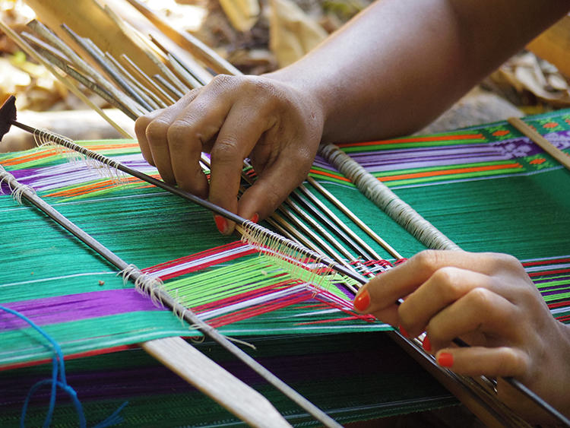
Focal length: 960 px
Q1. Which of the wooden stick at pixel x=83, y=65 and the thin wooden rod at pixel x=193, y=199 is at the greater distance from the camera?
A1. The wooden stick

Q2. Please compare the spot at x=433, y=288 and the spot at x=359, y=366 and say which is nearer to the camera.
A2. The spot at x=433, y=288

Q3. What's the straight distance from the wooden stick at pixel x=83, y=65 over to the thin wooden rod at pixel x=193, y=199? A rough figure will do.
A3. About 16 cm

